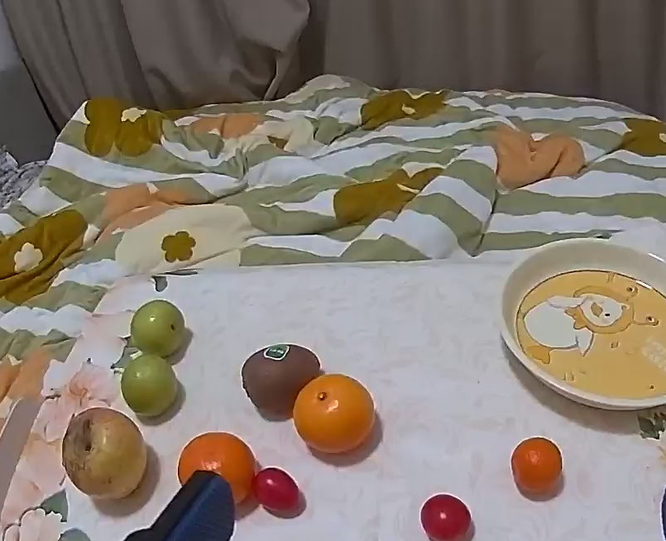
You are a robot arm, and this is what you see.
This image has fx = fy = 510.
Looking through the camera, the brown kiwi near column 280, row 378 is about 0.385 meters away.
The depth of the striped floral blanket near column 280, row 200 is 1.008 meters.
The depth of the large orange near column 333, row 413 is 0.339 meters.
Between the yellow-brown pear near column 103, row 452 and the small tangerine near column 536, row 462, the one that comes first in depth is the small tangerine.
